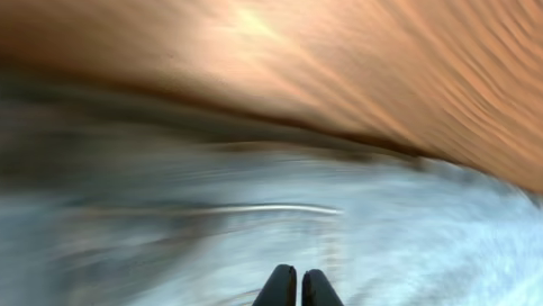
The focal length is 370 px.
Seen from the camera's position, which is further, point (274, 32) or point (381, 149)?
point (381, 149)

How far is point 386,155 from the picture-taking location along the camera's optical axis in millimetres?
193

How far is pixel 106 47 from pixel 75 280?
10.1 cm

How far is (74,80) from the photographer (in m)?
0.132

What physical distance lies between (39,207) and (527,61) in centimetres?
25.8

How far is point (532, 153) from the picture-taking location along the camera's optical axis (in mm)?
241

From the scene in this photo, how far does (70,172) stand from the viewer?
0.484ft

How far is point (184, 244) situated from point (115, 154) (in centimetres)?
5.3

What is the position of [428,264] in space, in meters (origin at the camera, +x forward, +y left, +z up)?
(0.239, -0.107, -0.076)

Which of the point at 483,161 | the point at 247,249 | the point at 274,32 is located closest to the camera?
the point at 274,32

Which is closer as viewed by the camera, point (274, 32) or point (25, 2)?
point (25, 2)

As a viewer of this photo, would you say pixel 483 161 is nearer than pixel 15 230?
No

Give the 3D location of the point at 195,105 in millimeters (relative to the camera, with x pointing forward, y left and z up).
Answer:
(150, 30, 19)

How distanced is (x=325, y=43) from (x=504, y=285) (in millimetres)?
270

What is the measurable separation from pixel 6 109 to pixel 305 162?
11.8 centimetres

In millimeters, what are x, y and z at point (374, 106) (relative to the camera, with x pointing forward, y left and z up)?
(179, -52, 23)

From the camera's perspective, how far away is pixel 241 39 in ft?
0.475

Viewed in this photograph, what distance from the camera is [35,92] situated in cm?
13.1

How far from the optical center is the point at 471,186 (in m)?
0.229

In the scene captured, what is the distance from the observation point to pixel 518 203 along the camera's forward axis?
260mm

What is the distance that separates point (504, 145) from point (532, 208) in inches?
3.31

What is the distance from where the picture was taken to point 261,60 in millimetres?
151

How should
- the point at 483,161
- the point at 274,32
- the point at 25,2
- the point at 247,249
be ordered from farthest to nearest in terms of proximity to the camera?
the point at 483,161
the point at 247,249
the point at 274,32
the point at 25,2
